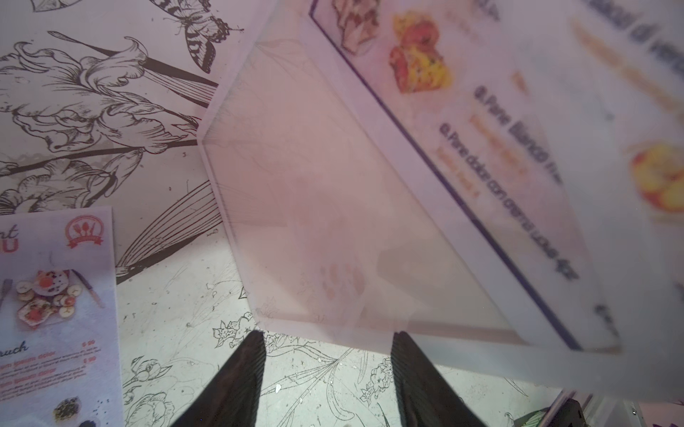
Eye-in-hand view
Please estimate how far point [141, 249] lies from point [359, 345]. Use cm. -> 17.4
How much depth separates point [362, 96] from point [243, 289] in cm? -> 12.1
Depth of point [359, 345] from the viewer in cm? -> 12.5
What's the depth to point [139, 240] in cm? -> 18.5
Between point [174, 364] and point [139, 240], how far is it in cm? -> 9.2
